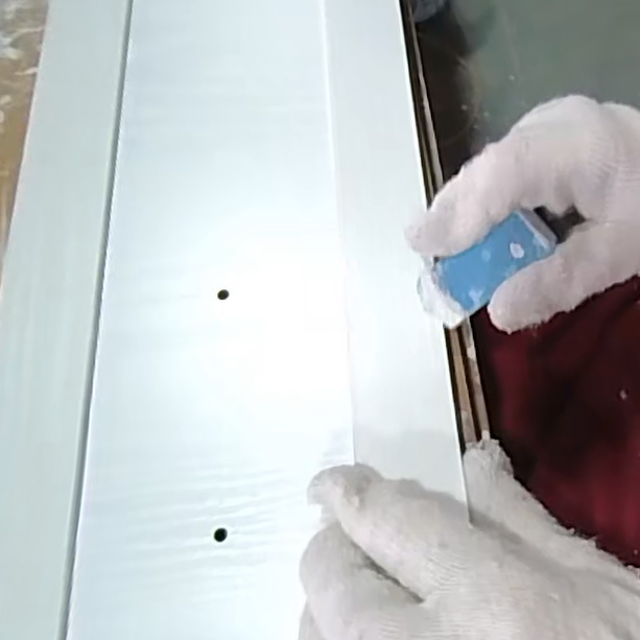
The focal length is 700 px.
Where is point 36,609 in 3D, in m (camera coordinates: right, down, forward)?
(-0.094, 0.099, 0.284)

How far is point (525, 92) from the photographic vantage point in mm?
1267

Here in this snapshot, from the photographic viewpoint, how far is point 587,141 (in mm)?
229

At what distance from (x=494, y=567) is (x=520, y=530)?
37 millimetres

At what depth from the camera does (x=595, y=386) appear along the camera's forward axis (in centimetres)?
34.5

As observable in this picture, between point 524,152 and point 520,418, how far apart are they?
0.179 m

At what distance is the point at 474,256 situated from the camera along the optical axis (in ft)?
0.848

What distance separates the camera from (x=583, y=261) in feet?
0.796

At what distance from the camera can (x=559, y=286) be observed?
0.795 feet

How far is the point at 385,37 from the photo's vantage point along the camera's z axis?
369 millimetres

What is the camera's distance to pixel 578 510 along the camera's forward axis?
1.085ft

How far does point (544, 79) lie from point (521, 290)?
3.902ft

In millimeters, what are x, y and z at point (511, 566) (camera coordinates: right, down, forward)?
(59, 73, 208)

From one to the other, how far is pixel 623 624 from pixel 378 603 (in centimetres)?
7.3

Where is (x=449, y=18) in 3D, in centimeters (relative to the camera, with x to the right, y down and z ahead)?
(26.8, -61.4, 133.1)

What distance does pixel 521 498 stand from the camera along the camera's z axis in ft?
0.812

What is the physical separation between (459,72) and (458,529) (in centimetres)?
122.9
